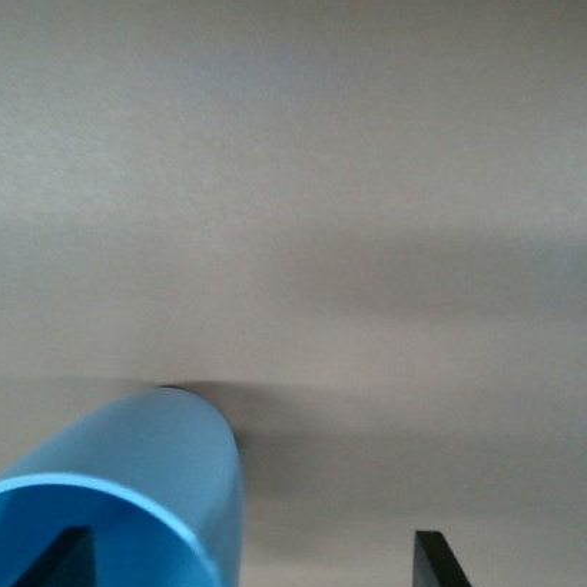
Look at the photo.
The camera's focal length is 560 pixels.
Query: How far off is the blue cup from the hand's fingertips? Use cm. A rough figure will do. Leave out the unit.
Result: 5
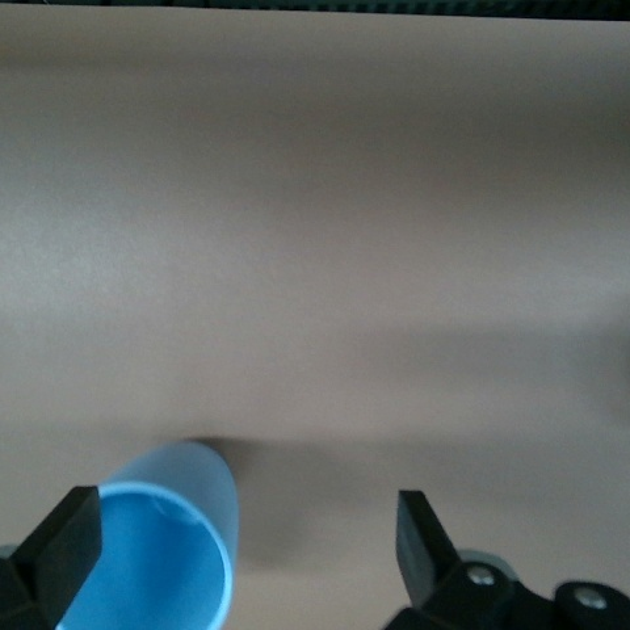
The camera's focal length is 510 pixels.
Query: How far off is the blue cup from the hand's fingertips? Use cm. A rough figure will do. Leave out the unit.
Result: 13
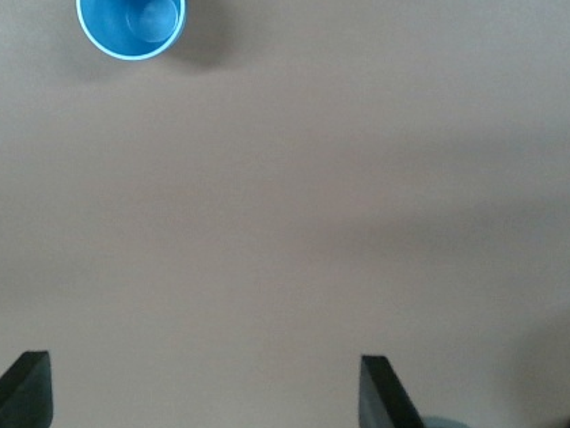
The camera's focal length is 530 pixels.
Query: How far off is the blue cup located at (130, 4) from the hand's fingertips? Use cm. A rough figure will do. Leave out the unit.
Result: 39
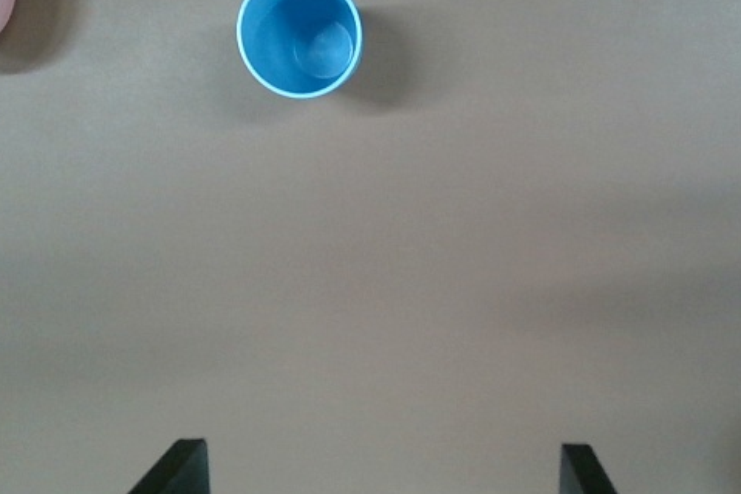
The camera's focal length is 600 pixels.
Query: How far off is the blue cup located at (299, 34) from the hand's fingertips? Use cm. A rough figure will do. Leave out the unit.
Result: 38
